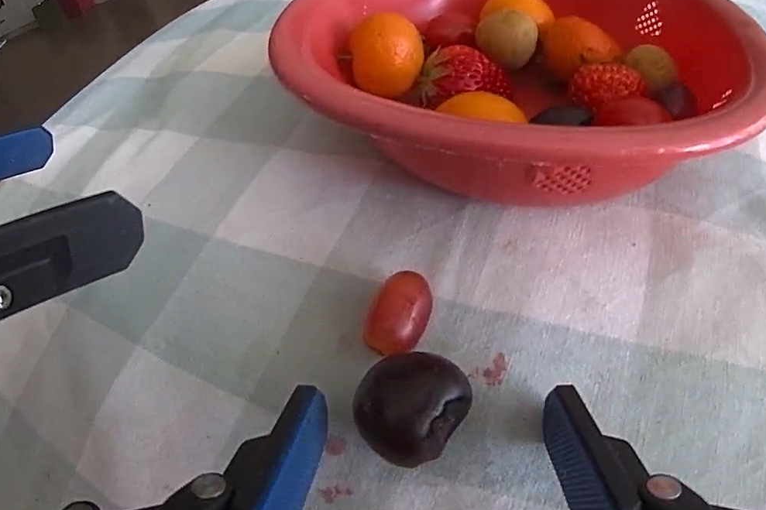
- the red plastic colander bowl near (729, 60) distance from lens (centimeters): 14.5
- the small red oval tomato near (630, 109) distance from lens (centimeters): 14.4
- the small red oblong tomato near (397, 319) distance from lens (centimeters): 13.3
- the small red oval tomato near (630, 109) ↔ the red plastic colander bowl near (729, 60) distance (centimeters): 5.6
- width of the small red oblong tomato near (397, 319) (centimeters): 1.7
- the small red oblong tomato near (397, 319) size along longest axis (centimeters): 2.7
